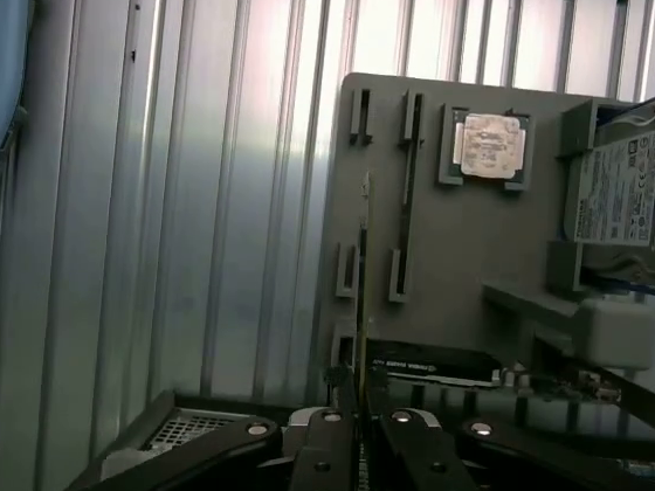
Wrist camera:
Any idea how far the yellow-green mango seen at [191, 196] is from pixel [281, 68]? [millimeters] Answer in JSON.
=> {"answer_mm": null}
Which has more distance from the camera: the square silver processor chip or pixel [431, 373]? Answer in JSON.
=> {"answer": "square silver processor chip"}
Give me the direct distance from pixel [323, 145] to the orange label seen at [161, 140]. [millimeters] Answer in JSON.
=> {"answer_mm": null}
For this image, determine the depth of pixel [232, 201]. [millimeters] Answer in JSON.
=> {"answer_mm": 339}
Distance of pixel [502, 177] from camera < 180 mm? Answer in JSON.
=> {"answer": false}
